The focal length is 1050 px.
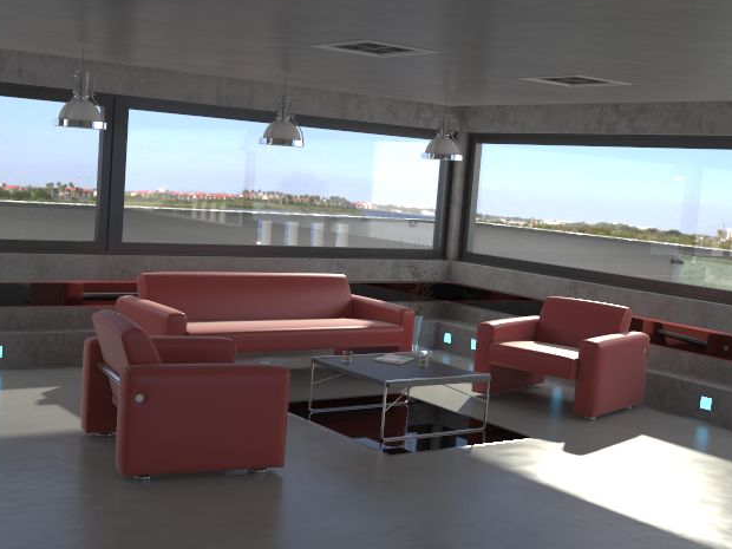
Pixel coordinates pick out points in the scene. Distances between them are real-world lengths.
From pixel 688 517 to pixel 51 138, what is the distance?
247 inches

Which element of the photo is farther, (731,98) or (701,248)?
(701,248)

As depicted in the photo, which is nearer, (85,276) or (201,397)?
(201,397)

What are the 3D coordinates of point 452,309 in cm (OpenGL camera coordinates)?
(100, -41, -1224)

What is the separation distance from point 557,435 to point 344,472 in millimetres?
2220

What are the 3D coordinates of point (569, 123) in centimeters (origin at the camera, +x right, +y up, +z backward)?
(208, 155, -1086)

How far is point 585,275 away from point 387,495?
5266mm

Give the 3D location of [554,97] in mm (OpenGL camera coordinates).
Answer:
(1578, 1488, -8912)

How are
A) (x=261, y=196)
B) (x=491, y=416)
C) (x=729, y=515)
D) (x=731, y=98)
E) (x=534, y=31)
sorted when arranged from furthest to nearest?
(x=261, y=196) → (x=491, y=416) → (x=731, y=98) → (x=729, y=515) → (x=534, y=31)

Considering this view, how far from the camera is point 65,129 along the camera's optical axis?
31.0 feet

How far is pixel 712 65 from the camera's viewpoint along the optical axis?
6150 millimetres

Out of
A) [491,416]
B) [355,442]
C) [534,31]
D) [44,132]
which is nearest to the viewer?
[534,31]

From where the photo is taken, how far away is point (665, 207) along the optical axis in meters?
10.2

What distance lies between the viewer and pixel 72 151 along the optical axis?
9513 mm

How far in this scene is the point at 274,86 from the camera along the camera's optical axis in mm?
10564

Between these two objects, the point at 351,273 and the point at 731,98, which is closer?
the point at 731,98

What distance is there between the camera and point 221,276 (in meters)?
9.59

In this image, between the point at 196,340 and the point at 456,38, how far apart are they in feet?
9.18

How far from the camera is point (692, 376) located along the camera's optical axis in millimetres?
9560

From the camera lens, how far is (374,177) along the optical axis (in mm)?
11661

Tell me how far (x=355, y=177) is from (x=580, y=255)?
99.9 inches

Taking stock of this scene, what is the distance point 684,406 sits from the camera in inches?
366

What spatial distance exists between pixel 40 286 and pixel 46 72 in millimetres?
1905
